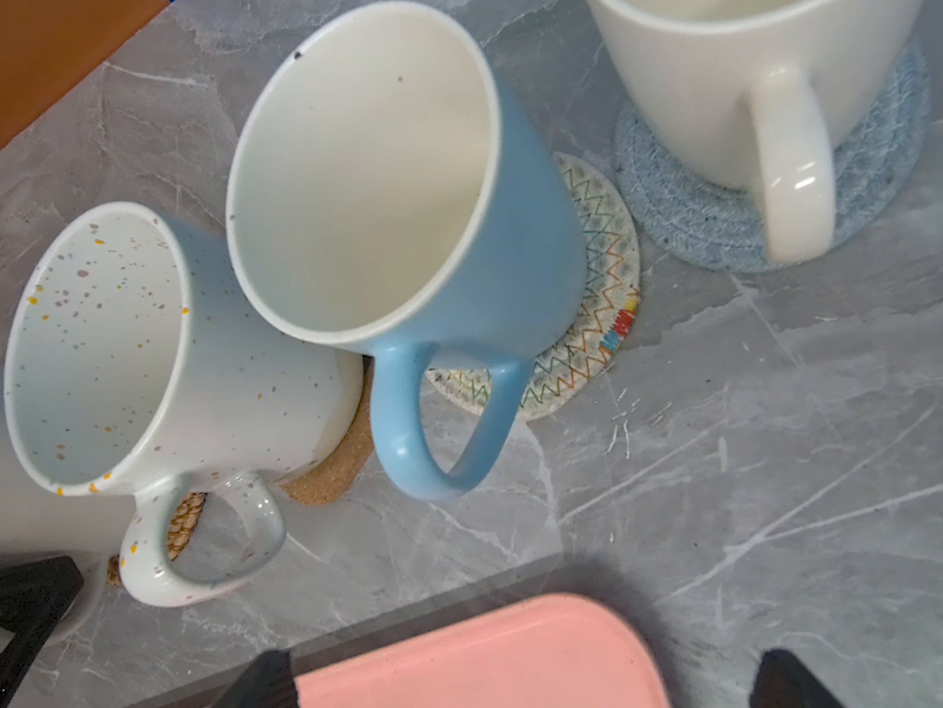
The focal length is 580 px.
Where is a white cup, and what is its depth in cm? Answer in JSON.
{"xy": [135, 388], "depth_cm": 23.6}
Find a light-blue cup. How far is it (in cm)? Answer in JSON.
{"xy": [400, 211], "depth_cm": 20.4}
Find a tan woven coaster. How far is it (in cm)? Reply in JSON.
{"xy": [320, 485], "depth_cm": 25.9}
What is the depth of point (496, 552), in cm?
22.9
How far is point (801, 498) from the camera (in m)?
0.191
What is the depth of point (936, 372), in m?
0.183
